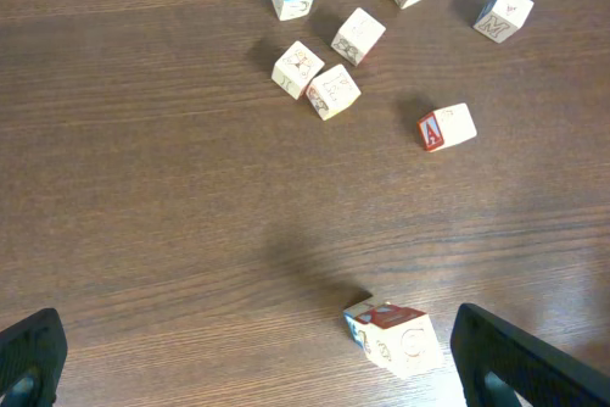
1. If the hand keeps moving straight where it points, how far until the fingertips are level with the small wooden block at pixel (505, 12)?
About 316 mm, forward only.
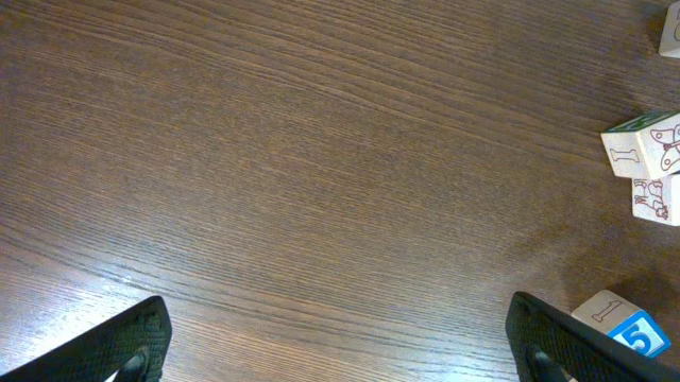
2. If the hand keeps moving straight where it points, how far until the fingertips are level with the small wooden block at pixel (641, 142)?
About 117 mm, forward only.
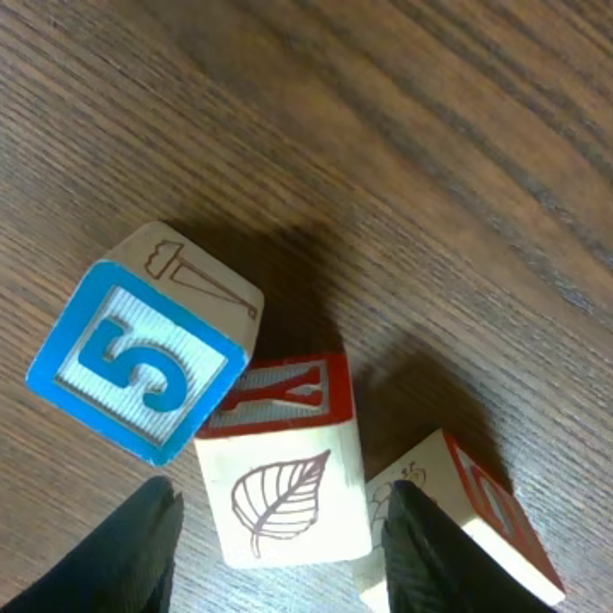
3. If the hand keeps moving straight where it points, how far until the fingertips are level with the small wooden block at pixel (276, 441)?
About 7 mm, forward only.
